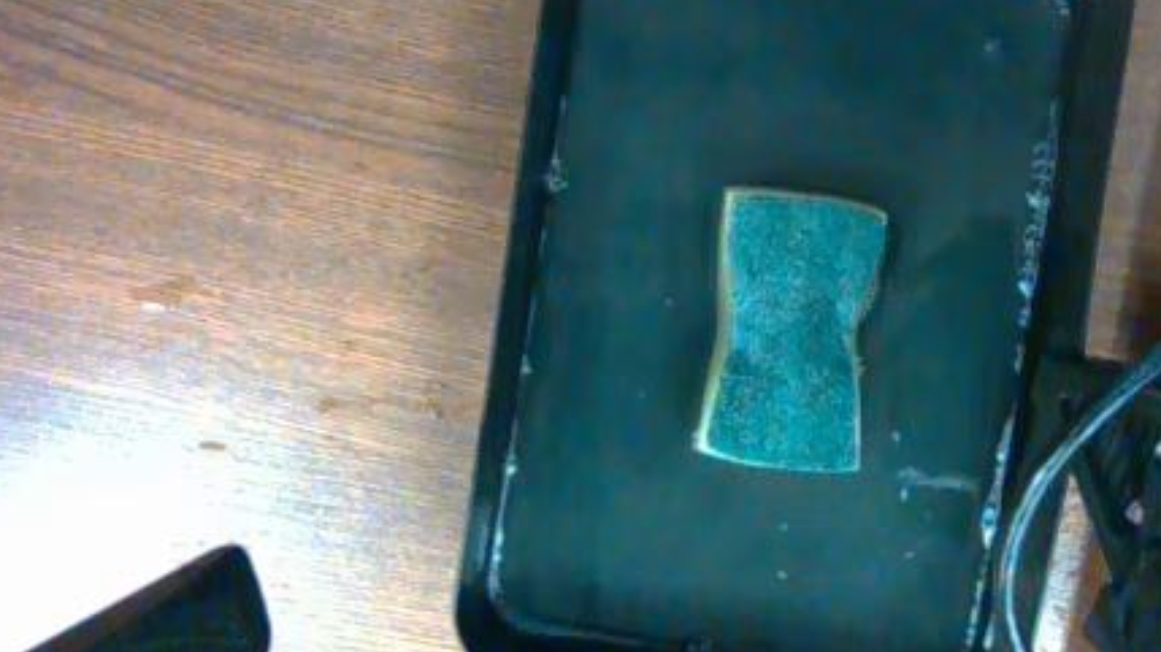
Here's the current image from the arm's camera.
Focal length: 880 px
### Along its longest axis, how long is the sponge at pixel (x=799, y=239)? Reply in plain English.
around 9.8cm

